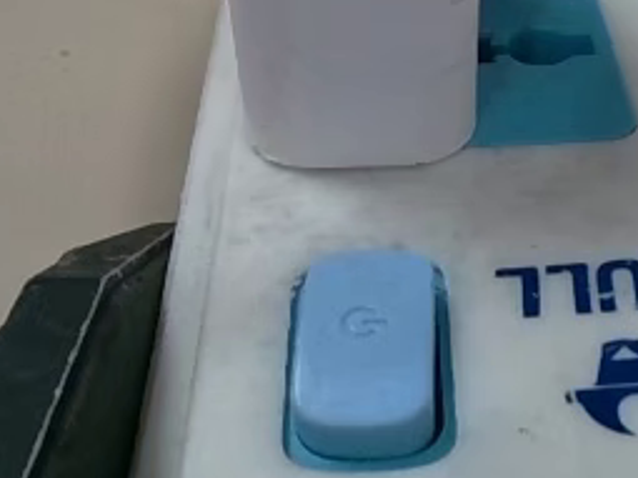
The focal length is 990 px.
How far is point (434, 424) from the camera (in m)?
0.072
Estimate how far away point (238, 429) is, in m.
0.071
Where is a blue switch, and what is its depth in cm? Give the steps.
Location: (364, 384)
Opposite edges: (293, 355), (436, 355)
Size in the image = 436 − 293 = 143 px
Physical size ≈ 1.0 cm
Distance from the camera = focal length × physical size ÷ size in the image = 990 × 1.0 ÷ 143 = 6.9 cm
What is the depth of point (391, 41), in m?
0.083
